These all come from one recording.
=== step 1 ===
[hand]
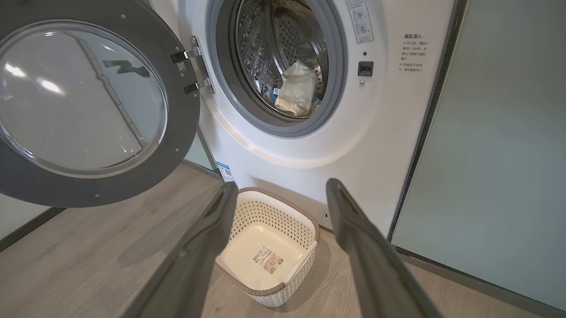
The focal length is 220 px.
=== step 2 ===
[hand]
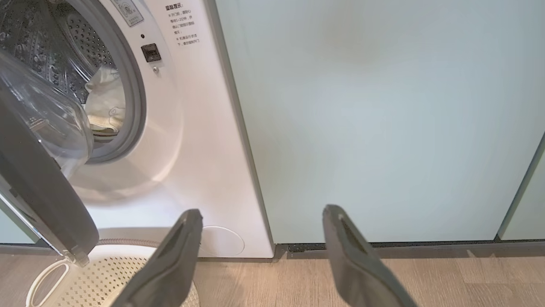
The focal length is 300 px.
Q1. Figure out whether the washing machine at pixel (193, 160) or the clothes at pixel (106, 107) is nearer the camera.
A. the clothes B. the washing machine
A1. B

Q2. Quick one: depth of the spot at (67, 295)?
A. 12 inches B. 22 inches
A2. B

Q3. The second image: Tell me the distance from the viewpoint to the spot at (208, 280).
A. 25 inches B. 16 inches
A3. A

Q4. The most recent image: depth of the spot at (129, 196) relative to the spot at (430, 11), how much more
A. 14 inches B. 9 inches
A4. B

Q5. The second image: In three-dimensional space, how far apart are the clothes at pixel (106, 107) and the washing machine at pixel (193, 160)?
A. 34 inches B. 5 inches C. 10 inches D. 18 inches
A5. C

